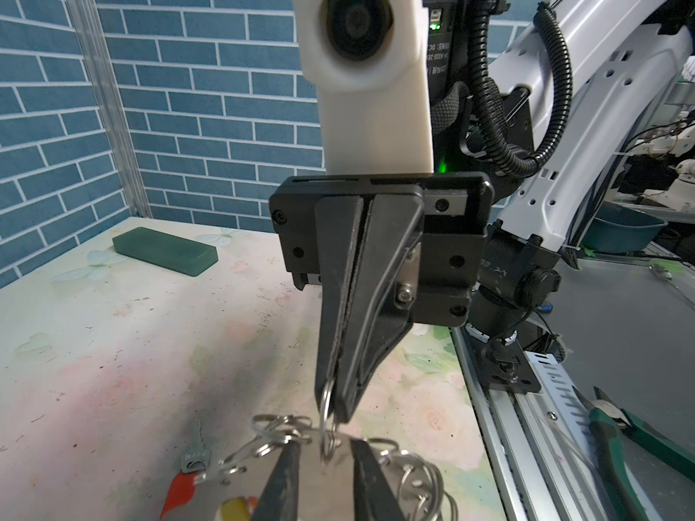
> From where this photo was taken, how far away is the spot at pixel 252,259?
55.9 cm.
> Which one is closer up, the spot at pixel 38,75 or the spot at pixel 506,427?
The spot at pixel 506,427.
> Looking at this photo, what's the depth of the spot at pixel 378,178?
13.0 cm.
